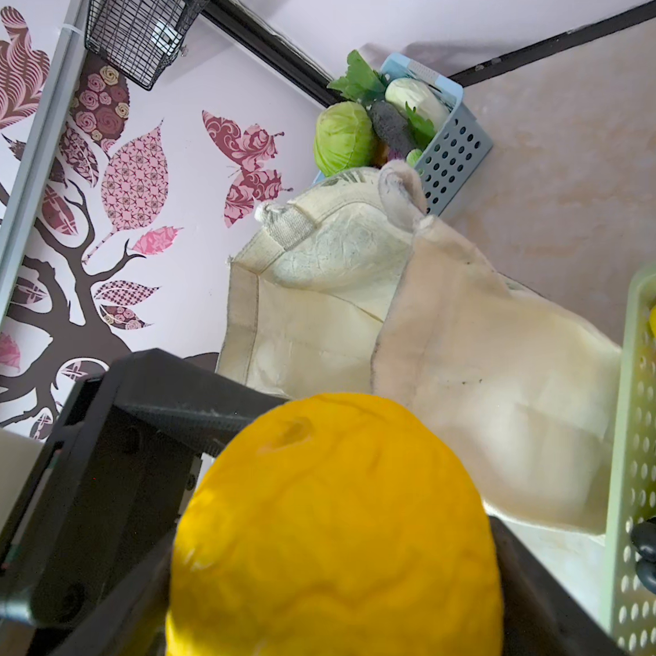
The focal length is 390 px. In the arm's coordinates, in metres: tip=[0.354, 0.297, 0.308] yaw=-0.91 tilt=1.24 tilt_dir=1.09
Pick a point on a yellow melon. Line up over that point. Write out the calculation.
Yellow melon: pixel (337, 541)
Going straight down, the gripper lands at: (648, 559)
Offset right in the image ≈ 0.025 m, after correcting for the viewing angle (in raw pixels, the point is left of the landing spot)
Offset up in the image ≈ -0.003 m
Image right, in the arm's axes = (cos(yaw), sin(yaw)) = (cos(-0.91), sin(-0.91)) = (0.614, -0.790)
Image up, in the arm's axes = (-sin(yaw), cos(yaw)) = (0.790, 0.614)
Move = offset right · image right + offset up · image up = 0.025 · (0.614, -0.790) + (-0.003) · (0.790, 0.614) = (0.013, -0.022) m
New position = tip + move = (0.354, 0.297) + (0.013, -0.022) = (0.367, 0.275) m
Length of the move = √(0.013² + (-0.022)²) = 0.026 m
Lined up before the move (within 0.02 m)? 0.026 ≥ 0.02, so no
